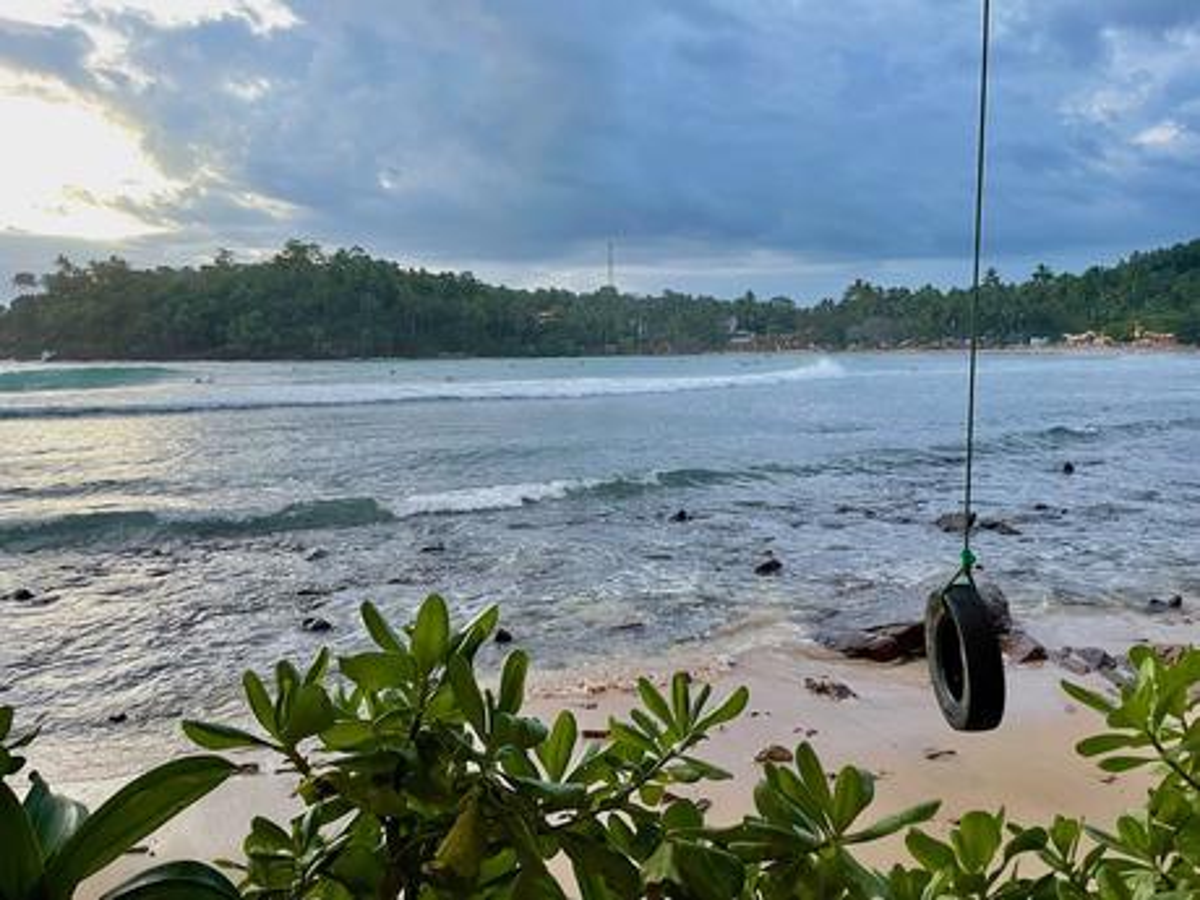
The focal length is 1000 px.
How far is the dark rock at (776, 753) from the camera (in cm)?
422.1
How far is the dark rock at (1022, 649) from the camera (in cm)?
575.8
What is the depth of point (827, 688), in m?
5.242
